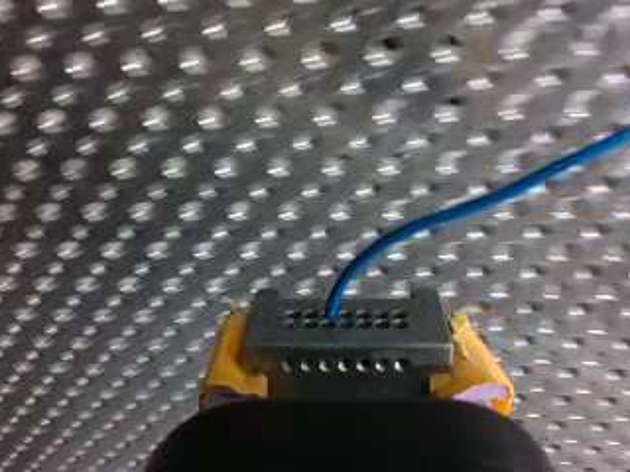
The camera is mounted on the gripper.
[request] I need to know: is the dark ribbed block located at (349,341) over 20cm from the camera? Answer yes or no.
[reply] No.
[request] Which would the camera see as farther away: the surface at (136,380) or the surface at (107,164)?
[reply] The surface at (136,380).
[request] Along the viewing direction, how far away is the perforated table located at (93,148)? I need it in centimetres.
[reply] Roughly 22cm.
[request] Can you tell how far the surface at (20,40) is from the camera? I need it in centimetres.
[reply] Roughly 20cm.
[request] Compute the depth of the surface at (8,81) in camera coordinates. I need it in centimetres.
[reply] Roughly 21cm.
